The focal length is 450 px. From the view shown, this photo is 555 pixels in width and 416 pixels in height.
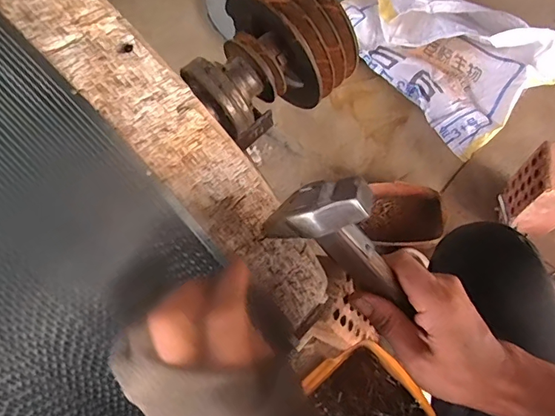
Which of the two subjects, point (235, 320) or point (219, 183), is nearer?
point (235, 320)

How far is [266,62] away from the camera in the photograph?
602 millimetres

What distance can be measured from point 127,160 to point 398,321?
0.224 m

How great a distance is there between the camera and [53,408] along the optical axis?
1.061ft

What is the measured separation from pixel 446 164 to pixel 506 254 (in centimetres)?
52.1

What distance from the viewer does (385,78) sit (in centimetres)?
100.4

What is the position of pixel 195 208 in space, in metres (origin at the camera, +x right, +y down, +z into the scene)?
(-0.058, -0.001, 0.339)

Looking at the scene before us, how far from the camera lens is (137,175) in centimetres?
32.3

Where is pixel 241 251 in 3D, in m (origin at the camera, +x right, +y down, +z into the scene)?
(-0.026, 0.033, 0.362)

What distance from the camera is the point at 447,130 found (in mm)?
934

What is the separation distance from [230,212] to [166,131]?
0.076 m

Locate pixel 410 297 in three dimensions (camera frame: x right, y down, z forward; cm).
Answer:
(10.0, 6.6, 32.9)

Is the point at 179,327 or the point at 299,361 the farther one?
the point at 299,361

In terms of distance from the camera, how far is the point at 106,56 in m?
0.317

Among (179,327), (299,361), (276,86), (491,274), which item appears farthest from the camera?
(299,361)

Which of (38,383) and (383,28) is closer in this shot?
(38,383)

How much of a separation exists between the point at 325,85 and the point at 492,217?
21.09 inches

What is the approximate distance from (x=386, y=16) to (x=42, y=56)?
0.894 meters

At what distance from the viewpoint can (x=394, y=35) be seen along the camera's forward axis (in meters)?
1.033

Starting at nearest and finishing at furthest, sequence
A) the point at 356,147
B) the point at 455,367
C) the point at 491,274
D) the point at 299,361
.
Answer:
1. the point at 455,367
2. the point at 491,274
3. the point at 299,361
4. the point at 356,147

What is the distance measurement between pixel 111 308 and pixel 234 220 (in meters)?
0.101

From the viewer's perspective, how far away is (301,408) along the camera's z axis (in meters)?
0.283

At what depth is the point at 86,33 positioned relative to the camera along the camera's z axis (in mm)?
316
